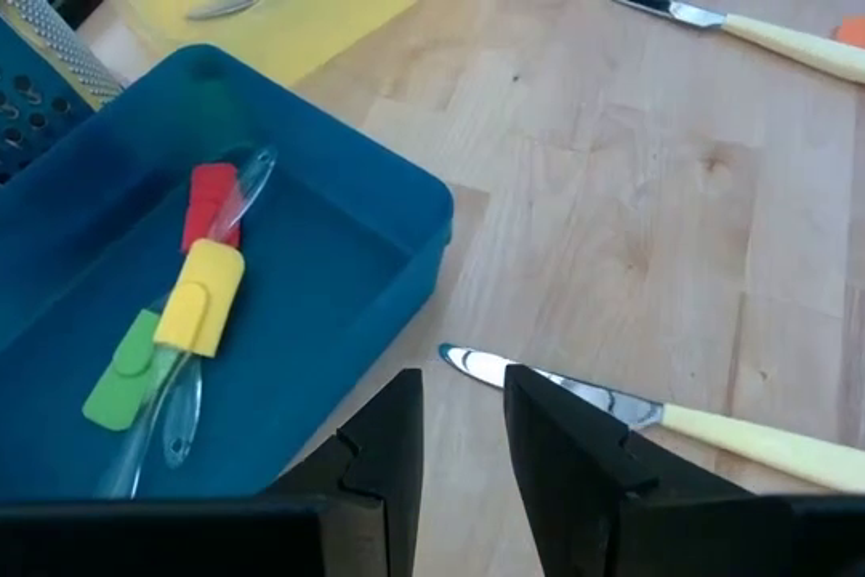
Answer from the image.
Input: If the arm adds an item to the left end of the row formed by the pale-handled knife @ (840,467) and the metal blade @ (482,366), which one does it go next to, the metal blade @ (482,366) or the pale-handled knife @ (840,467)?
Output: The metal blade.
Input: If a cursor moved straight across the picture from right to left, would it pass the metal blade @ (482,366) before the pale-handled knife @ (840,467)?
Output: No.
Input: In a top-to-bottom list of what's in the photo, would the pale-handled knife @ (840,467) be placed ahead of the metal blade @ (482,366)?
Output: No.
